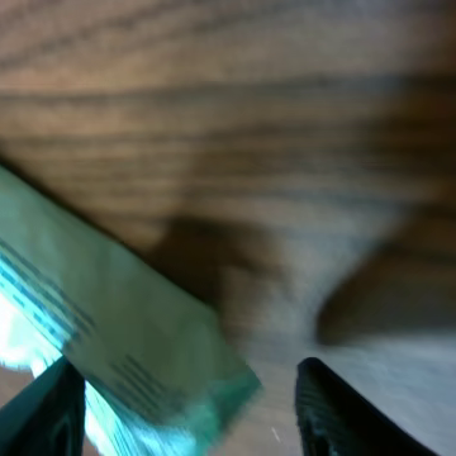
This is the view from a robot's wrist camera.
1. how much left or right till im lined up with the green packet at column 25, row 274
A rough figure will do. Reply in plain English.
My estimate is 4 cm left.
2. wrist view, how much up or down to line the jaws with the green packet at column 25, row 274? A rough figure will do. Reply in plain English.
A correction of 2 cm up.
